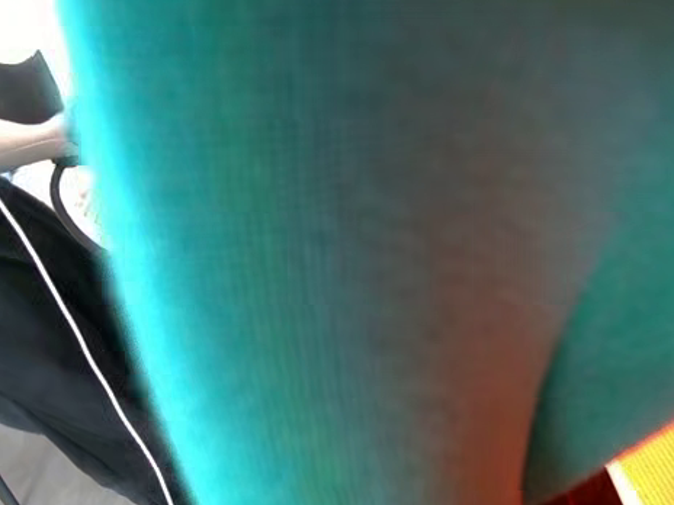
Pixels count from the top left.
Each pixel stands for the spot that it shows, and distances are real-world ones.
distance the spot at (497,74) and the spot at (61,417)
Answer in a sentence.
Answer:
The distance from the spot at (497,74) to the spot at (61,417) is 90.0 centimetres.
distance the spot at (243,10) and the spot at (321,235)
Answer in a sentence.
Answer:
The distance from the spot at (243,10) to the spot at (321,235) is 1.8 centimetres.
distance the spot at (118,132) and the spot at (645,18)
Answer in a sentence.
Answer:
The distance from the spot at (118,132) to the spot at (645,18) is 4.6 centimetres.
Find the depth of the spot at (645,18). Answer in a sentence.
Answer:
Looking through the camera, the spot at (645,18) is about 4.9 centimetres away.
